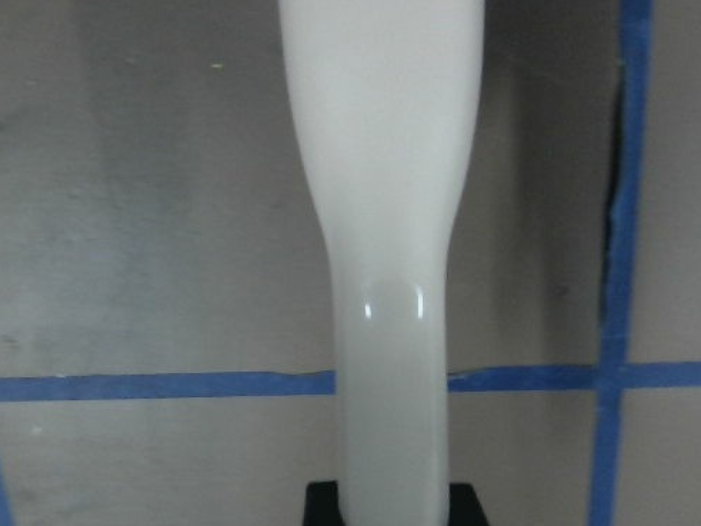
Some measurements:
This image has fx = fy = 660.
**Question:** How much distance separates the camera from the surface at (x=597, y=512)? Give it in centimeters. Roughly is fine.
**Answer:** 25 cm, roughly.

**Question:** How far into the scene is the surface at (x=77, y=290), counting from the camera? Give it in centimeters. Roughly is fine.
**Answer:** Maybe 23 cm.

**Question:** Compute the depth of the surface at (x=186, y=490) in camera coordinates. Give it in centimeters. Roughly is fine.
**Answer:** About 26 cm from the camera.

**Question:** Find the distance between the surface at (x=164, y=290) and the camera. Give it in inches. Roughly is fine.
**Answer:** Approximately 9 in.

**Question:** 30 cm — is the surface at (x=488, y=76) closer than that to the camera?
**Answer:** Yes.

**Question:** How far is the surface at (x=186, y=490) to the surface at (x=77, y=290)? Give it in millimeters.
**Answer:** Looks like 89 mm.

